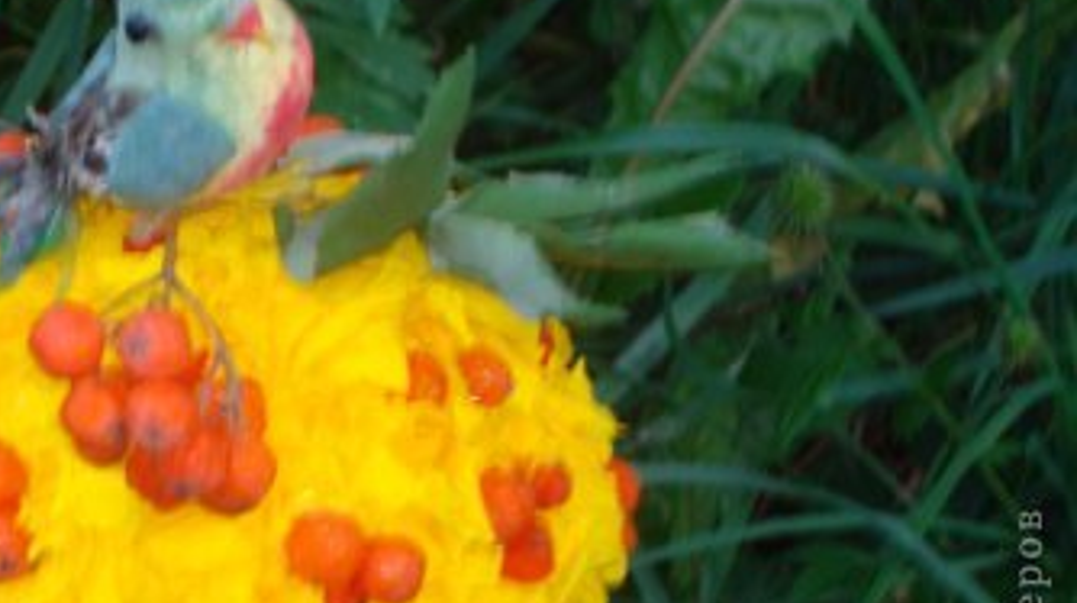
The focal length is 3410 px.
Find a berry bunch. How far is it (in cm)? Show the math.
Position in the image: (156, 407)
Opposite edges: (40, 317), (266, 494)
Apparent size = sqrt((266 - 40)^2 + (494 - 317)^2) = 287 px
True size ≈ 3.5 cm
Depth = focal length * true size / apparent size = 3410 * 3.5 / 287 = 41.6 cm
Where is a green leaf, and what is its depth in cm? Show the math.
Position in the image: (588, 191)
Opposite edges: (459, 207), (743, 169)
Apparent size = sqrt((743 - 459)^2 + (207 - 169)^2) = 287 px
True size ≈ 3.6 cm
Depth = focal length * true size / apparent size = 3410 * 3.6 / 287 = 42.8 cm
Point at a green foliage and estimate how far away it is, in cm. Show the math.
Position in the image: (385, 188)
Opposite edges: (298, 275), (472, 59)
Apparent size = sqrt((472 - 298)^2 + (275 - 59)^2) = 277 px
True size ≈ 3.4 cm
Depth = focal length * true size / apparent size = 3410 * 3.4 / 277 = 41.9 cm
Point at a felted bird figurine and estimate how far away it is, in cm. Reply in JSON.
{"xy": [146, 111], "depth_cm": 42.0}
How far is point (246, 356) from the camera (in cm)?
42.2
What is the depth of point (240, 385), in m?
0.416
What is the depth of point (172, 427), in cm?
40.9
